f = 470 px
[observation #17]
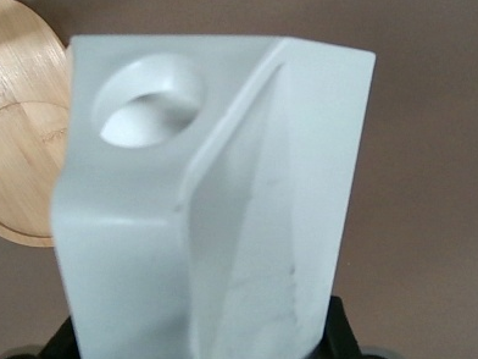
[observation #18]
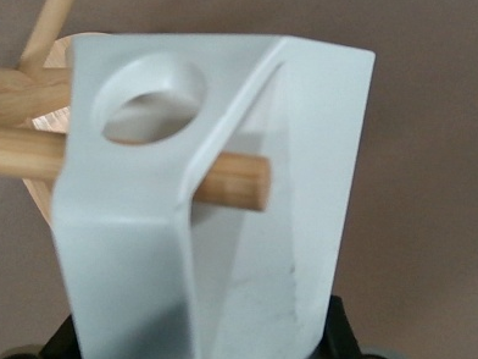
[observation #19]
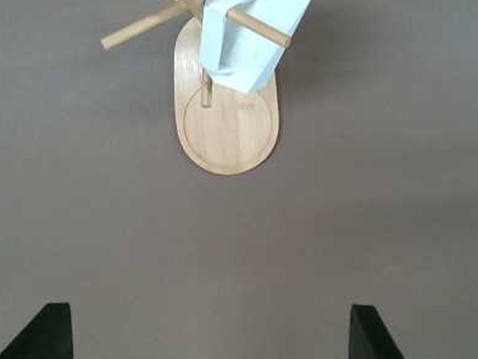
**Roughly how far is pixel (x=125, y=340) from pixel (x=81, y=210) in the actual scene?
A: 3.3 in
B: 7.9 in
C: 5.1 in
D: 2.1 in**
B

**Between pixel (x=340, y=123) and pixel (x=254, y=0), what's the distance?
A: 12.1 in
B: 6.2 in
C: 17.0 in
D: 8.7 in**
A

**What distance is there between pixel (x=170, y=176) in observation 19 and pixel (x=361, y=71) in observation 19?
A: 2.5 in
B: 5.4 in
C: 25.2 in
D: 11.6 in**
D

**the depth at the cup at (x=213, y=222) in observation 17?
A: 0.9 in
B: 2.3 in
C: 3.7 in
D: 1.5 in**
C

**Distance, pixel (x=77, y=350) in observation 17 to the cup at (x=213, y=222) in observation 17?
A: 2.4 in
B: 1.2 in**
A

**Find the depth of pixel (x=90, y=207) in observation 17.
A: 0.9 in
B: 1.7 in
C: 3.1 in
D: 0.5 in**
C

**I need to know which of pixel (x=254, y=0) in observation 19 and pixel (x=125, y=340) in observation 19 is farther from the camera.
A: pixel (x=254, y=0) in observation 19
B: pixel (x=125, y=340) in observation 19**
B

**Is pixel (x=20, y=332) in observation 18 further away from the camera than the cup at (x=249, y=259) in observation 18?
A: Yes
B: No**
A

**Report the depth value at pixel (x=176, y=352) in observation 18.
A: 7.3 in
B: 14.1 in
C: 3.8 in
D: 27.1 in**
C

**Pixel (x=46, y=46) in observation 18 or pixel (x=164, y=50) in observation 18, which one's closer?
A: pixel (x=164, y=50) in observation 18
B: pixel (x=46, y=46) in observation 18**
A

